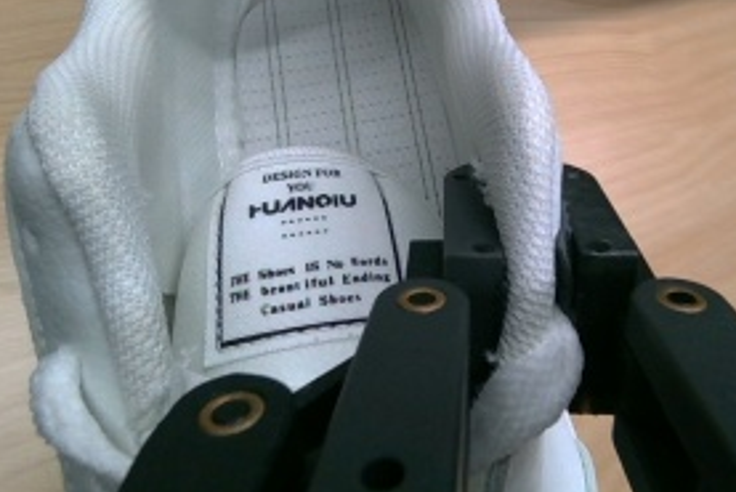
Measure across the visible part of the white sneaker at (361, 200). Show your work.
Real span ≈ 8.2 cm
Endpoints: (9, 200), (556, 200)
Apparent span = 556 - 9 = 547 px
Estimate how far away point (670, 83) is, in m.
0.32
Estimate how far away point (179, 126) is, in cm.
13.6
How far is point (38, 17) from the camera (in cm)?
20.5
